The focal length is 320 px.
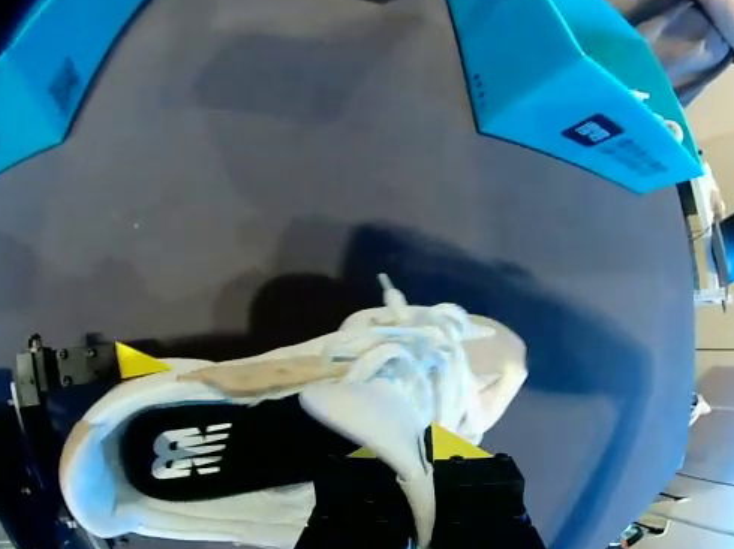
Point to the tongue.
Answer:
(403,413)

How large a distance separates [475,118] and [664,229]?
0.48m

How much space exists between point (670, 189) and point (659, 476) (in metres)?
0.66

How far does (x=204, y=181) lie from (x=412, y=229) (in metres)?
0.17

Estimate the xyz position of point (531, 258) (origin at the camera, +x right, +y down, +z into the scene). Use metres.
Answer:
(0.157, -0.019, 0.276)

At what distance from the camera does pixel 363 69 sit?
0.25 meters

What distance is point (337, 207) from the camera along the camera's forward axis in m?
0.23

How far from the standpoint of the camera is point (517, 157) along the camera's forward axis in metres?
0.29

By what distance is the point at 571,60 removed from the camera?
156 millimetres

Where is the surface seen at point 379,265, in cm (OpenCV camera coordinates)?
(0.9, -0.7, 23.2)

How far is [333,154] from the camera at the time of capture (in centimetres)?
23.4

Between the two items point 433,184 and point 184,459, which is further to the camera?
point 433,184

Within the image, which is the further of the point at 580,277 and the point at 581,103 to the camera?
the point at 580,277

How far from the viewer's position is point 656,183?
0.32 m

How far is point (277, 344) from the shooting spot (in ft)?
0.67

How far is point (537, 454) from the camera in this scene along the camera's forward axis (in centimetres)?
24.9

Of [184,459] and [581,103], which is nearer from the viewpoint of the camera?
[184,459]
